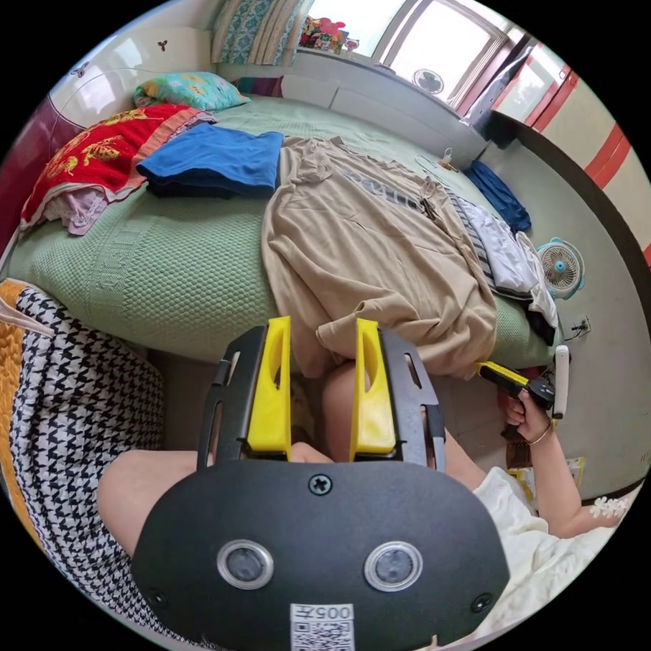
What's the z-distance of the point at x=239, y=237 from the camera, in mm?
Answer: 393 millimeters.
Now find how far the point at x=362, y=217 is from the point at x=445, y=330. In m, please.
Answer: 0.386 meters.
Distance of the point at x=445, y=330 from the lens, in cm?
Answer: 47.7 centimeters.
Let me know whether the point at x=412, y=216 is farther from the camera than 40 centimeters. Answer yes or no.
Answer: Yes.
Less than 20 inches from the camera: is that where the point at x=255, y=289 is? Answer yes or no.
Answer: Yes.
